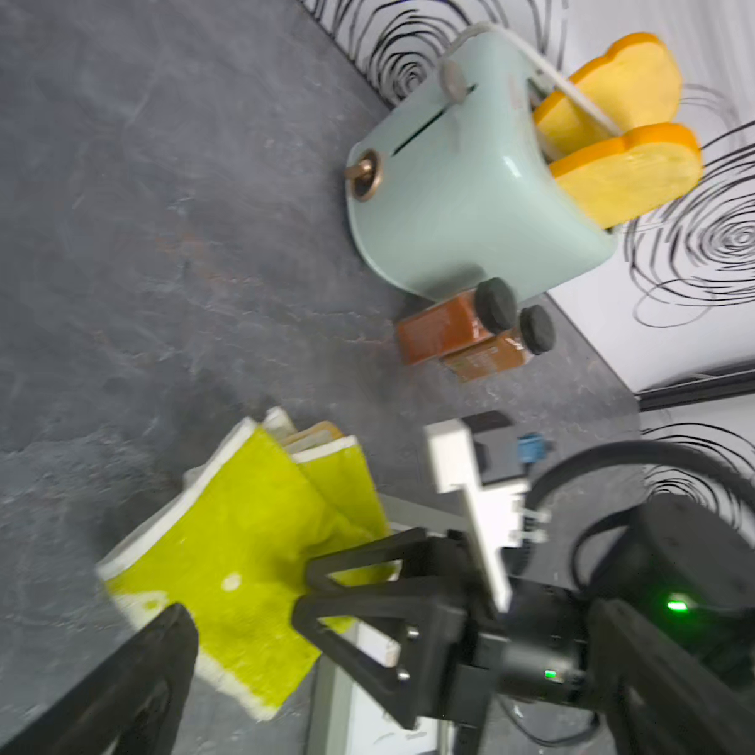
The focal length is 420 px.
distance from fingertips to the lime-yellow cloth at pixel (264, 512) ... 14.7 cm
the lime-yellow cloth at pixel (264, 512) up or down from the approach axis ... down
